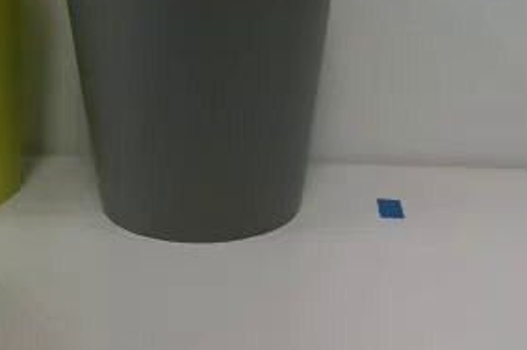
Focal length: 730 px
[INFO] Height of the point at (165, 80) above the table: 11.7 cm.
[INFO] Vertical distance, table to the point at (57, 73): 7.6 cm.
